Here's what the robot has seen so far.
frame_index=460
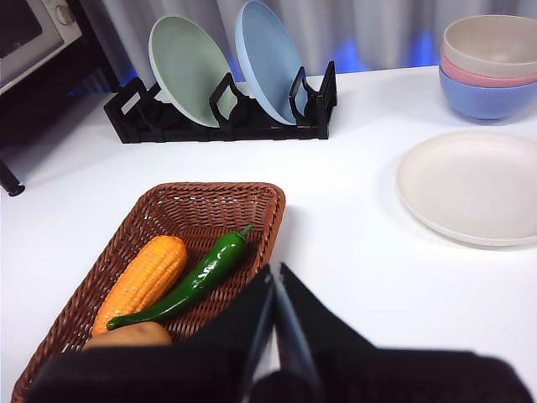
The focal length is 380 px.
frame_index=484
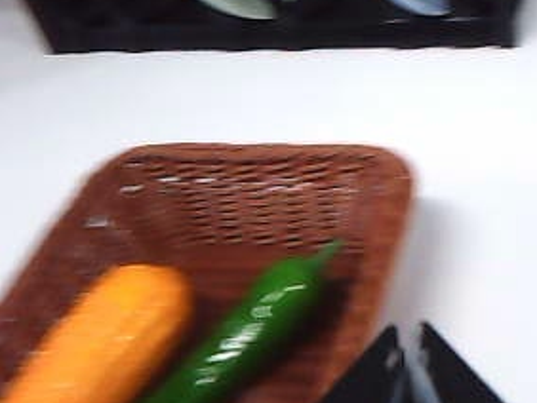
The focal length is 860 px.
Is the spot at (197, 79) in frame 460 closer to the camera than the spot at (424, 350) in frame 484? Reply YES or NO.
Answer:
NO
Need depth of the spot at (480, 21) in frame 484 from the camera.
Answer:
Approximately 591 mm
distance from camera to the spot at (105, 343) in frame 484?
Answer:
Approximately 415 mm
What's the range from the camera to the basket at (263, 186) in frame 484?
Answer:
Approximately 481 mm
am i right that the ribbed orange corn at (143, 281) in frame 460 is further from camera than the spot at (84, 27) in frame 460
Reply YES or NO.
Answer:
NO
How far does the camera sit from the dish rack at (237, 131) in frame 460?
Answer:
Approximately 651 mm
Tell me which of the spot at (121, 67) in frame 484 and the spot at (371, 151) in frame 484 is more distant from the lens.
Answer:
The spot at (121, 67) in frame 484
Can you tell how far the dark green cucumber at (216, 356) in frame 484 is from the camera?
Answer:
Approximately 413 mm
